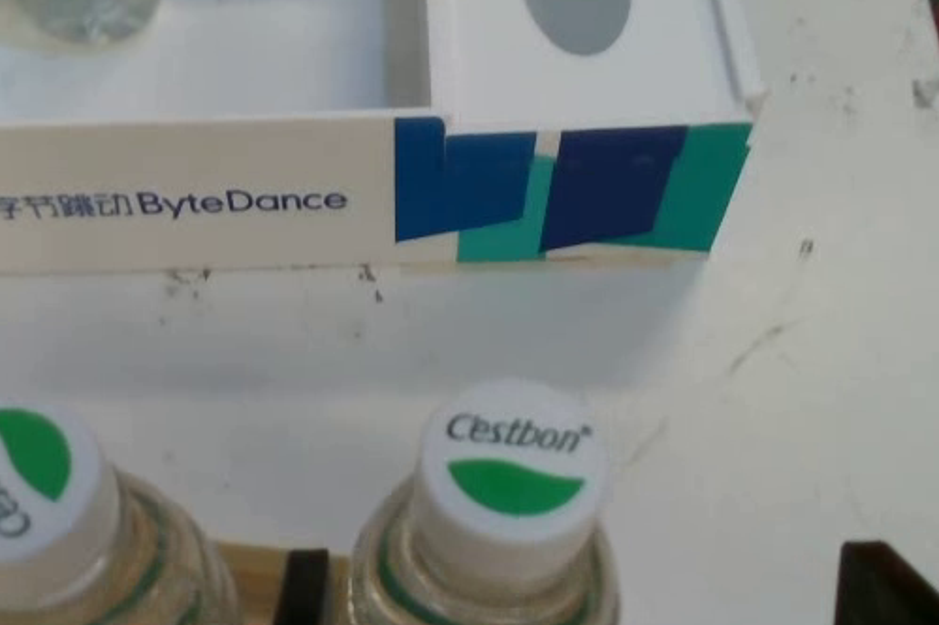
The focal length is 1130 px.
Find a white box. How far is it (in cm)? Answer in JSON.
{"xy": [334, 95], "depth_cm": 48.4}
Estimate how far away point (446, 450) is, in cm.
18.5
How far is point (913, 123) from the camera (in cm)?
46.6
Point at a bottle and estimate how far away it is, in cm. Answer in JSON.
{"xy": [484, 597], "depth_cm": 19.8}
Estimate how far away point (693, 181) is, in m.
0.40
